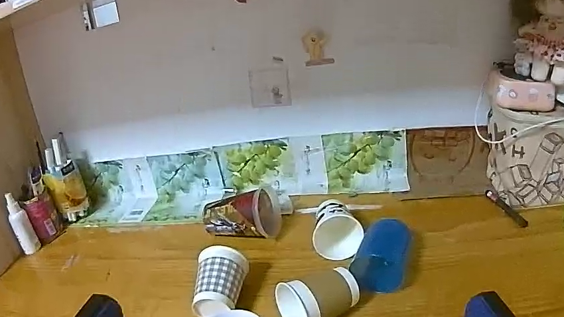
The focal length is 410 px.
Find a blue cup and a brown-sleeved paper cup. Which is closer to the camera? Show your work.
Blue cup: pixel (382, 254), depth ≈ 48.9 cm
Brown-sleeved paper cup: pixel (316, 302), depth ≈ 44.0 cm
Comparison: 44.0 < 48.9
Closer: brown-sleeved paper cup
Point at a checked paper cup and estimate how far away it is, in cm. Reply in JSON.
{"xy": [219, 280], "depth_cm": 49.5}
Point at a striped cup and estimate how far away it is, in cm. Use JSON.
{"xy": [337, 230], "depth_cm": 58.3}
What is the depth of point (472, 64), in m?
0.654
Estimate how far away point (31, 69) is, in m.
0.741
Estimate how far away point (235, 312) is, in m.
0.386
